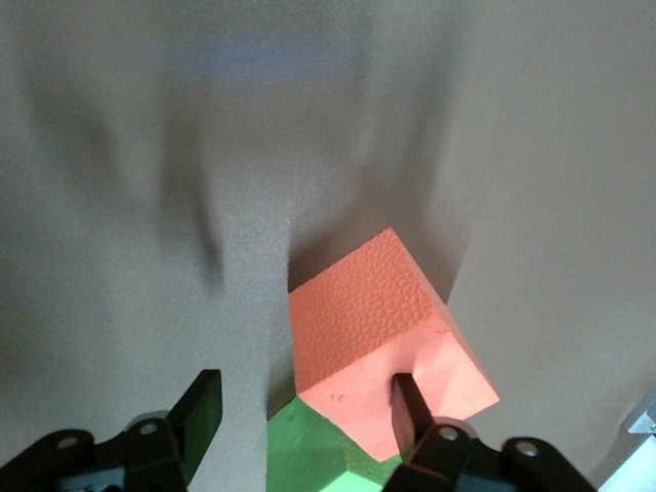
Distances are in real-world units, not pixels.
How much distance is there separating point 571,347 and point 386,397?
0.523 ft

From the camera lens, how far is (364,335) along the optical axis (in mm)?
140

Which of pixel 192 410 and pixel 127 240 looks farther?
pixel 127 240

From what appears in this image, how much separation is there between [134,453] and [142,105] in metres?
0.111

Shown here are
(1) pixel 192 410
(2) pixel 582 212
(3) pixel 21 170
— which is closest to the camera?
(1) pixel 192 410

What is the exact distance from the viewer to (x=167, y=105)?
140 millimetres

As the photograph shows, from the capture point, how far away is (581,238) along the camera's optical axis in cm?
19.8

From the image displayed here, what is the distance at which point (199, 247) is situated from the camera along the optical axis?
171 millimetres

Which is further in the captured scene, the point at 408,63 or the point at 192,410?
the point at 408,63

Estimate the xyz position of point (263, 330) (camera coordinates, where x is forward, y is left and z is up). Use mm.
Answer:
(201, 34, -41)

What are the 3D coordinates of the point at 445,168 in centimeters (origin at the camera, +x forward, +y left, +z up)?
(16.9, -4.9, 3.5)

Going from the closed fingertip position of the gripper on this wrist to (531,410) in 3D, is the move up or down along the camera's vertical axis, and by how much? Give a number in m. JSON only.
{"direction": "down", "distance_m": 0.048}

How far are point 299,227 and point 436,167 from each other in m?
0.063

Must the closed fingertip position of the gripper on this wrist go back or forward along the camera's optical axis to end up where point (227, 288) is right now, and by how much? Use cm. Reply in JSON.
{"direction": "forward", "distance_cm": 2.0}

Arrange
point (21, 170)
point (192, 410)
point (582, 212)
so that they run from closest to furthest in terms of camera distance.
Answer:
point (192, 410) < point (21, 170) < point (582, 212)

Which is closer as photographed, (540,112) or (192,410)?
(192,410)

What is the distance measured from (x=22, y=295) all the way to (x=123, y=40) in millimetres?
118

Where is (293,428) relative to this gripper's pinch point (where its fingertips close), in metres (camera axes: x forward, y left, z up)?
(0.051, 0.010, -0.035)

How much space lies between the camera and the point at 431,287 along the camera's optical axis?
6.41 inches

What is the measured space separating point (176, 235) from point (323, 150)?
71 millimetres

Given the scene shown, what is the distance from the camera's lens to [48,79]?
0.430ft

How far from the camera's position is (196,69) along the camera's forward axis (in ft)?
0.445

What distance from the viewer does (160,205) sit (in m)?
0.159

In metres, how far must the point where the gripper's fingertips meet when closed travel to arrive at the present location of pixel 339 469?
0.040

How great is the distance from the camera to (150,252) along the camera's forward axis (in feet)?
0.555

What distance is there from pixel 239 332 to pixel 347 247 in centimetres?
7.1

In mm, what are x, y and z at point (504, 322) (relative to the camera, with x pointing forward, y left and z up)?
(222, -97, -40)
